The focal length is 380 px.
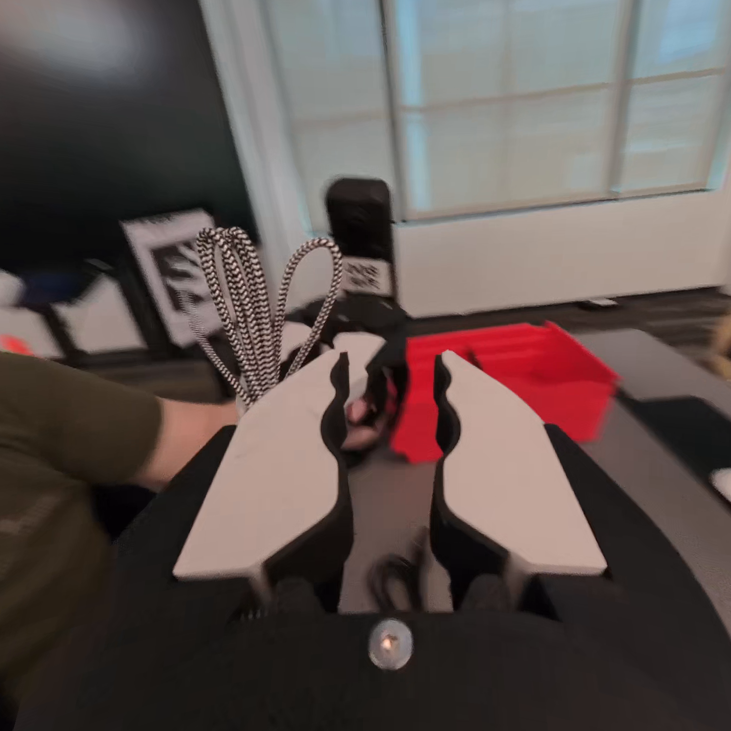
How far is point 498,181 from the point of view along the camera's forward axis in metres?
2.728

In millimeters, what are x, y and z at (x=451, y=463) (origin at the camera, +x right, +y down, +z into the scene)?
(19, 22, 81)

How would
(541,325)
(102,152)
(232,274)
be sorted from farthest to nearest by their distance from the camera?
(541,325) → (102,152) → (232,274)

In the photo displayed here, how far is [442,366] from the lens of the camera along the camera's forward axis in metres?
0.115

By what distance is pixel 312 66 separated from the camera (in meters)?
2.547

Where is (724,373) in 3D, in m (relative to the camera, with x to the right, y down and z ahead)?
(0.386, 0.009, 0.378)

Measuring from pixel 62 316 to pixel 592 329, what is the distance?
2.975 metres

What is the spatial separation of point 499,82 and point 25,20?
95.03 inches

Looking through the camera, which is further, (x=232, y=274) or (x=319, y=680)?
(x=232, y=274)

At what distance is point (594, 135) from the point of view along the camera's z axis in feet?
8.405

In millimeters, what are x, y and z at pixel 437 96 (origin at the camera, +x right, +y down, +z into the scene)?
(497, -1770, 2560)

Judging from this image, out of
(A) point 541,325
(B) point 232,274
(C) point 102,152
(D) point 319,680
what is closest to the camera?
(D) point 319,680

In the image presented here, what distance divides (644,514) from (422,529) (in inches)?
15.44

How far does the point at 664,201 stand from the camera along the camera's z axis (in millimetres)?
2615

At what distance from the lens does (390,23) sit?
7.963ft

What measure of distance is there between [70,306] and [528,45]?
2929 mm

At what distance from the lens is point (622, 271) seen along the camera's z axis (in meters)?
2.822

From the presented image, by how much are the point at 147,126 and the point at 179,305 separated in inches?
31.05

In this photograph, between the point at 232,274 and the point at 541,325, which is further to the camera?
the point at 541,325

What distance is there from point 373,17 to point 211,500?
125.07 inches

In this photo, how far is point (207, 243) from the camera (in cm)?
16.9

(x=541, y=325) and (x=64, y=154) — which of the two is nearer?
(x=64, y=154)

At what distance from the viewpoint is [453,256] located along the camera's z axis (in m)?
2.886
